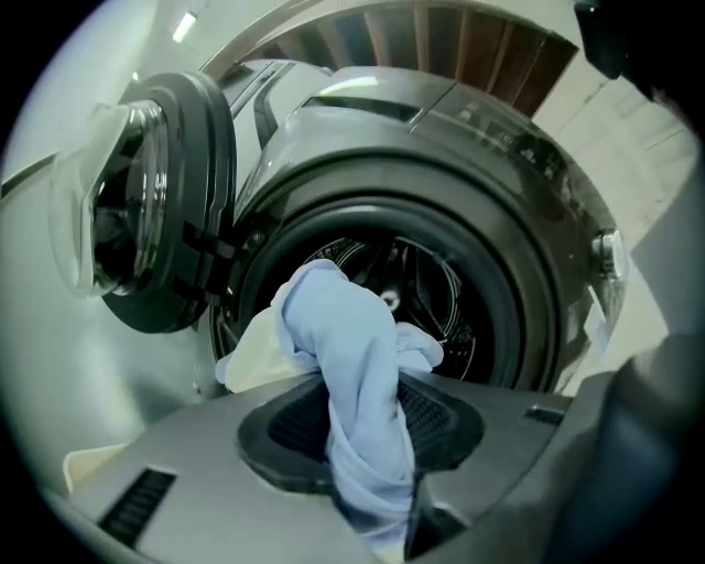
how far away is the spot at (275,199) from the camera in this shot
[mm] Roughly is fine. Format: JSON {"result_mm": 186}
Which one's further back, the spot at (431,219) or the spot at (242,247)? Format: JSON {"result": "spot at (242,247)"}
From this vantage point, how far off is the spot at (467,246)? [mm] Roughly is fine. Format: JSON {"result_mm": 134}
